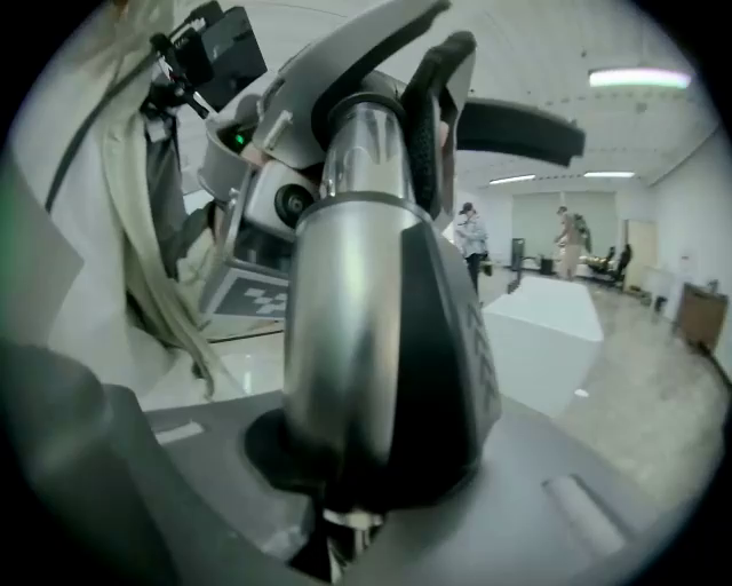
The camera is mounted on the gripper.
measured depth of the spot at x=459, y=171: 3.62m
